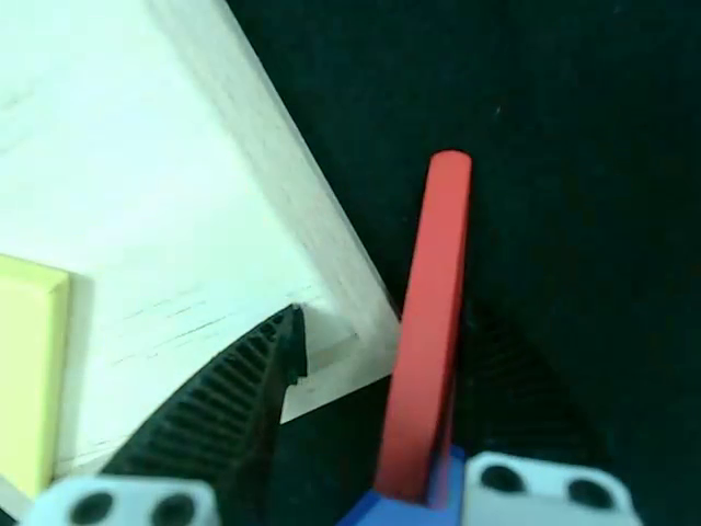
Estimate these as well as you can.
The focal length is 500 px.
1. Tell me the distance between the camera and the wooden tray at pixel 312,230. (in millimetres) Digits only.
119
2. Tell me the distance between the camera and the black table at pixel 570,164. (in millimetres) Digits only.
115
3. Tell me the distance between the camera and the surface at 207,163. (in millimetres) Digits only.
113
